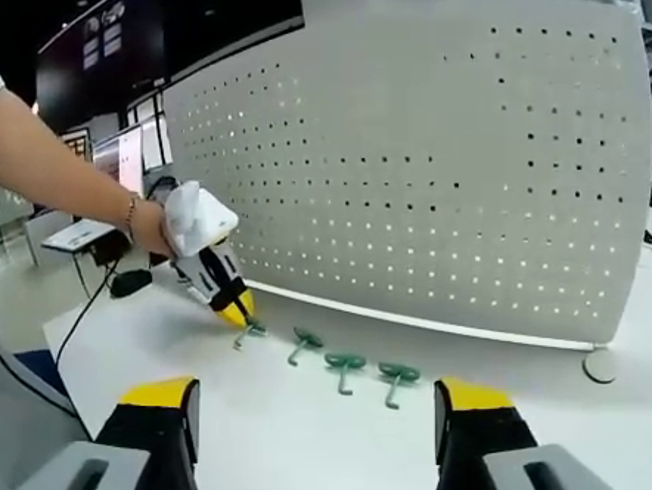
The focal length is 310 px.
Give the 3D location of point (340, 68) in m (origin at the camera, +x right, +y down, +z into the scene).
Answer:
(0.017, -0.196, 0.307)

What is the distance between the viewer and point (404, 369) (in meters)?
0.291

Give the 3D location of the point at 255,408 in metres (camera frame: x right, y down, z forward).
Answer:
(-0.068, 0.163, 0.276)

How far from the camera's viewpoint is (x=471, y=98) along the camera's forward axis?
0.823 ft

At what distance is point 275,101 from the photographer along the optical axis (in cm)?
36.7

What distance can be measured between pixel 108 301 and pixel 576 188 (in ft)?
2.467

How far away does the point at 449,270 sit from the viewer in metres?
0.331

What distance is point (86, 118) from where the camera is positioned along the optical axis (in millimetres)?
642

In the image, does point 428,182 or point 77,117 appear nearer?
point 428,182

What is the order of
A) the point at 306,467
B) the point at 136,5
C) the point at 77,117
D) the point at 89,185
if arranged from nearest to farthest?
the point at 306,467
the point at 89,185
the point at 136,5
the point at 77,117

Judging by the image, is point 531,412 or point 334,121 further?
point 334,121

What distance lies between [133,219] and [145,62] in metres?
0.505

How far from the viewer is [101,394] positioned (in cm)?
27.6

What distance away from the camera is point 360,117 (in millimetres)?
320

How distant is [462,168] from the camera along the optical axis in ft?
0.929

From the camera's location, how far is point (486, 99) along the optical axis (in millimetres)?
244

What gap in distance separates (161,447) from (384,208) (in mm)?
320

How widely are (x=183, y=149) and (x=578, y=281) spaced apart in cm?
62.0

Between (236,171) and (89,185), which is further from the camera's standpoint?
(236,171)

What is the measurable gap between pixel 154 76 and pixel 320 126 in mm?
520

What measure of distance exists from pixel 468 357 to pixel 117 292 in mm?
617

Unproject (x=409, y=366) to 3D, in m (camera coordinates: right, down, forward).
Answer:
(0.091, 0.131, 0.311)

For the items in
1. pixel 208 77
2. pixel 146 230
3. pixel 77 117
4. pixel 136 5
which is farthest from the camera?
pixel 77 117
